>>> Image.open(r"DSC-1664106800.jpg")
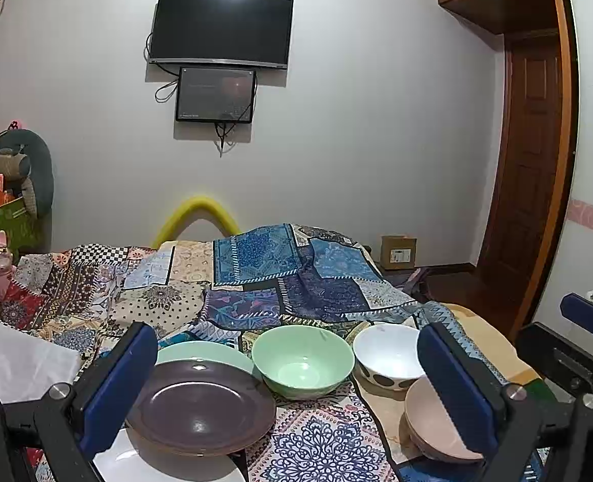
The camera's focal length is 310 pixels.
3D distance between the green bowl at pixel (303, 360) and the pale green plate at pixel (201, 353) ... 16.2 cm
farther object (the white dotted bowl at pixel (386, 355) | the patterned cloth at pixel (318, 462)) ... the white dotted bowl
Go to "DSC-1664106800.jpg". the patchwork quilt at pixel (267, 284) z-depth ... 85.7 cm
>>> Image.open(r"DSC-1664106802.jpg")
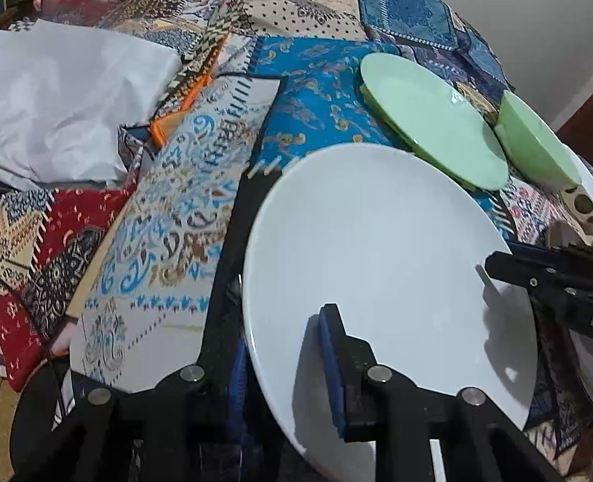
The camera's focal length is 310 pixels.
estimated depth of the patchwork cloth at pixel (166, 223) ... 17.3 cm
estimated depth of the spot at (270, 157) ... 17.9 cm
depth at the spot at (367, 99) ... 23.6 cm
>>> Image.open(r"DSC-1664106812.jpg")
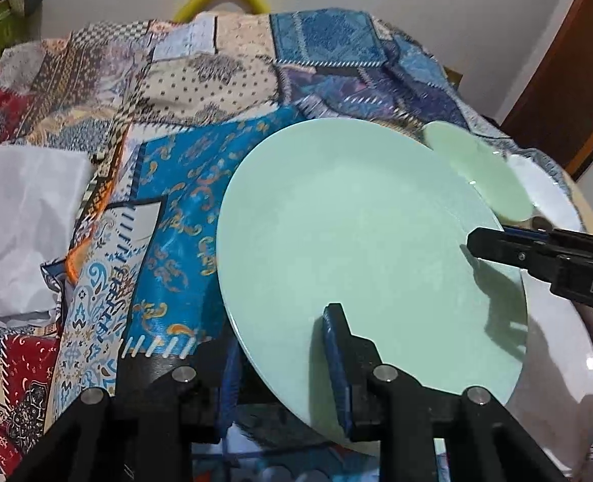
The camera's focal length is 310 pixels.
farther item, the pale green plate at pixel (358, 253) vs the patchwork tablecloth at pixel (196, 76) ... the patchwork tablecloth
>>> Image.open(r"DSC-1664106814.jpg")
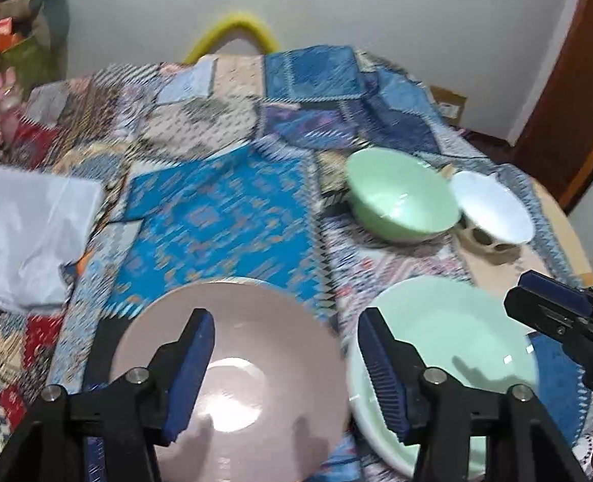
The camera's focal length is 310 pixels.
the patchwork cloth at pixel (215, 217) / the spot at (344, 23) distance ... 149.8 cm
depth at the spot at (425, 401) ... 6.6 cm
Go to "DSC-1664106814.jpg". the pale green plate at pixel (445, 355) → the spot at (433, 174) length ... 23.7 cm
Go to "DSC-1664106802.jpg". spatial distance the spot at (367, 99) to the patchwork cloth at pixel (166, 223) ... 18.4 cm
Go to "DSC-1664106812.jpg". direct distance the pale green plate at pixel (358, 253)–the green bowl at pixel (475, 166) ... 27.2 cm
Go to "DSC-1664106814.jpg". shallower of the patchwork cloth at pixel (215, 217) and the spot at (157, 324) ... the spot at (157, 324)
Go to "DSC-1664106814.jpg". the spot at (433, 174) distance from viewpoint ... 38.1 cm
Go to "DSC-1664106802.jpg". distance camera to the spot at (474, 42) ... 61.9 cm
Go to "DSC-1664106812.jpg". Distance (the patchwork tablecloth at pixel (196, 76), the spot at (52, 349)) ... 43.0 cm
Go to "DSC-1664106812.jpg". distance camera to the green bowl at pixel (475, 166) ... 32.6 cm
